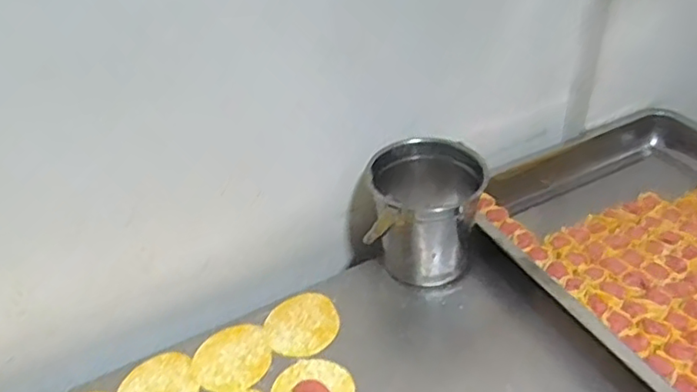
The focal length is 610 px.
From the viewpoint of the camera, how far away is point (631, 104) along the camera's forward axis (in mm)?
1337

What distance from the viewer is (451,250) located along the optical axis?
680 mm

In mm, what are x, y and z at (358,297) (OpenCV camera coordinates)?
(11, 121, 718)

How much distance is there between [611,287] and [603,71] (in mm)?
736

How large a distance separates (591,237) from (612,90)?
0.70 meters

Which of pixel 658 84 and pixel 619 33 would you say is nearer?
pixel 619 33

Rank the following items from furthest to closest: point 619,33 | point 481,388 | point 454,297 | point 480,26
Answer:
point 619,33, point 480,26, point 454,297, point 481,388

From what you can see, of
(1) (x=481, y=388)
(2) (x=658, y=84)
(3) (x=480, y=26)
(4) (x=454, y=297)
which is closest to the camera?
(1) (x=481, y=388)

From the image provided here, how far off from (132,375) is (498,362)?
38.8 centimetres

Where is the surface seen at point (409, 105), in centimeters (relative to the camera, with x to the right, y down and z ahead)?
(8.6, -12.8, 85.4)

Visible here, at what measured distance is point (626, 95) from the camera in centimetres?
130.4

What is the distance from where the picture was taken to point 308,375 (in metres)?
0.62

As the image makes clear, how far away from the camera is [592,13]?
2.521 ft

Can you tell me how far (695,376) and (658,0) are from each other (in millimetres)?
664

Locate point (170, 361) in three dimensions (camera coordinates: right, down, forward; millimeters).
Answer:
(-192, 179, 653)

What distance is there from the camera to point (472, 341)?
0.66 m

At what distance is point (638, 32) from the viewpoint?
109.2 cm

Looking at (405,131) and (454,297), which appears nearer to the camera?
(454,297)

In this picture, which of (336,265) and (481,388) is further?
(336,265)

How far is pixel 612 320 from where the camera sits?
2.035 ft

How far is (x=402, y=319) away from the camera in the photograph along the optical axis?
27.23 inches

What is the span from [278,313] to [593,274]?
14.00 inches

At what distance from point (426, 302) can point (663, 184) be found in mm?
415
